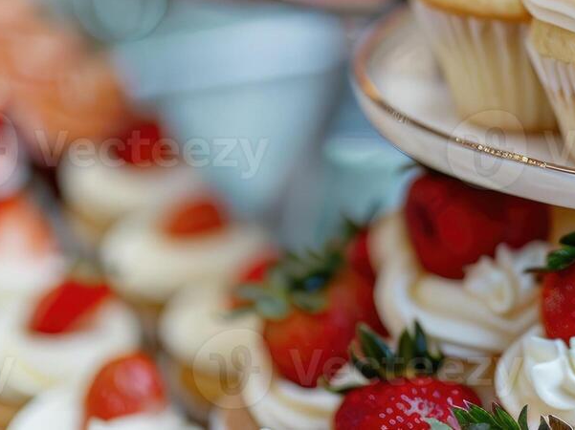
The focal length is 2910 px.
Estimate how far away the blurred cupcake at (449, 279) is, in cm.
82.5
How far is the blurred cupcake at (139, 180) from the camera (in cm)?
103.7
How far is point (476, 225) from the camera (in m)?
0.829
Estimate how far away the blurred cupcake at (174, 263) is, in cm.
97.1
